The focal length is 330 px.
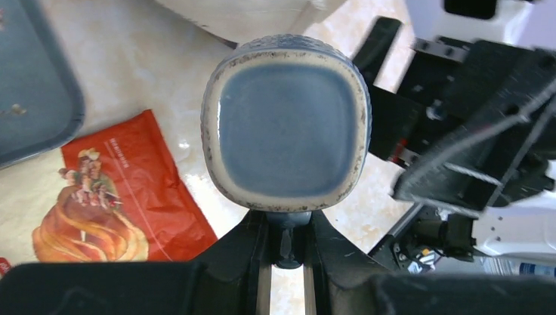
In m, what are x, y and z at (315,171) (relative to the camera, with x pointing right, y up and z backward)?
(0.010, -0.004, -0.090)

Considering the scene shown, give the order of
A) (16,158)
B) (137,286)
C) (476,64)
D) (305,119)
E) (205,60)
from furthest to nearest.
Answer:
(205,60)
(16,158)
(476,64)
(305,119)
(137,286)

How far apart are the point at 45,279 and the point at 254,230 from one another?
7.2 cm

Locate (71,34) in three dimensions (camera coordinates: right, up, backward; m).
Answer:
(-0.214, 0.127, -0.343)

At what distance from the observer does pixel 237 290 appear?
0.220ft

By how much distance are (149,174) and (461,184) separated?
0.305 meters

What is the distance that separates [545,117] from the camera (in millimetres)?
179

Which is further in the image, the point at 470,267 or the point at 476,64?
the point at 470,267

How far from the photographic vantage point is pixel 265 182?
9.1cm

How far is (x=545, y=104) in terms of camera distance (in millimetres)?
176

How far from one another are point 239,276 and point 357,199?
0.556 m

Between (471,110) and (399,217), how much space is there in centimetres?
52.0

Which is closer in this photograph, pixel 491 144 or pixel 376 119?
pixel 491 144

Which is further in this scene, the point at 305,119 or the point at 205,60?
the point at 205,60

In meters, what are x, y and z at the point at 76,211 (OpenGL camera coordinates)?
(-0.194, -0.053, -0.316)

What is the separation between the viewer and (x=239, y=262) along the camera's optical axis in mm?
79

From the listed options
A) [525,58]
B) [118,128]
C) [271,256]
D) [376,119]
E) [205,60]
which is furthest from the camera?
[205,60]

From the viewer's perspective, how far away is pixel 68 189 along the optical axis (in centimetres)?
31.3

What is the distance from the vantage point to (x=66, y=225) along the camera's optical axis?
0.309 m

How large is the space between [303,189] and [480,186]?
0.152 meters

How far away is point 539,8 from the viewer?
0.643 metres

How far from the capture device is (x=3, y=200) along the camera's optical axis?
283mm

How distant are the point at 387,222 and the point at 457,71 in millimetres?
491
